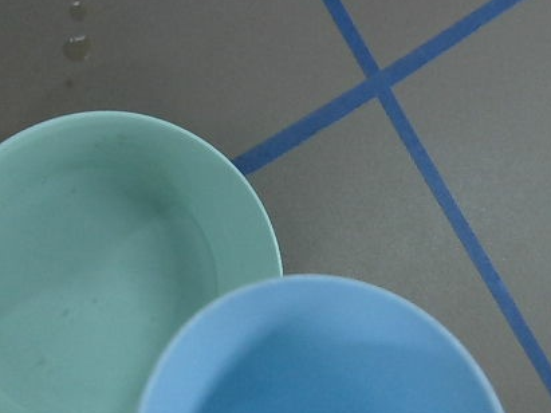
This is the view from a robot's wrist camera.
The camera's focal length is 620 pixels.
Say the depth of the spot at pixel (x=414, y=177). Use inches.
approx. 12.6 inches
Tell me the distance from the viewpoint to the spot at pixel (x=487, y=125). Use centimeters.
approx. 34.6 centimeters
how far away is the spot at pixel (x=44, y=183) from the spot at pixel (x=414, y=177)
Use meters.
approx. 0.182 meters
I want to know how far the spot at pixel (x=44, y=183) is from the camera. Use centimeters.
approx. 22.9 centimeters
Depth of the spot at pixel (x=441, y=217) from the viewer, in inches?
approx. 12.7 inches
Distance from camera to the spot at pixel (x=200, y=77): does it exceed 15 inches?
no
